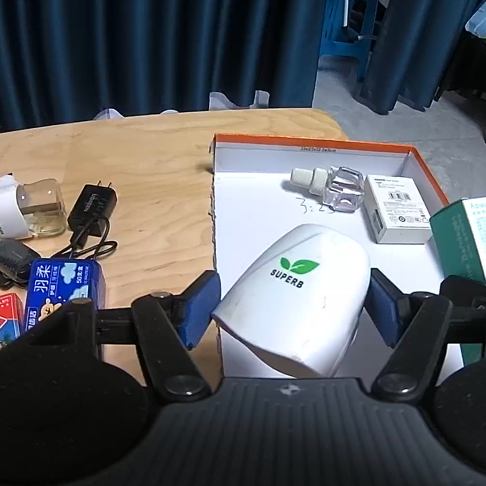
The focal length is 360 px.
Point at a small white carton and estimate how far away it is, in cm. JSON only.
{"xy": [395, 208], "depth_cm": 35.8}
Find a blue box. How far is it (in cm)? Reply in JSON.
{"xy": [62, 290], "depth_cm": 21.7}
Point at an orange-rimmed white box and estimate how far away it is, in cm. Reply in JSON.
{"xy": [246, 213], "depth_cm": 35.5}
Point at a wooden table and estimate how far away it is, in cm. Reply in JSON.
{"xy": [149, 160], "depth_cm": 38.9}
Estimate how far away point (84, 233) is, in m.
0.280
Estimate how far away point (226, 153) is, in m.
0.376
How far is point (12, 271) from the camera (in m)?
0.224
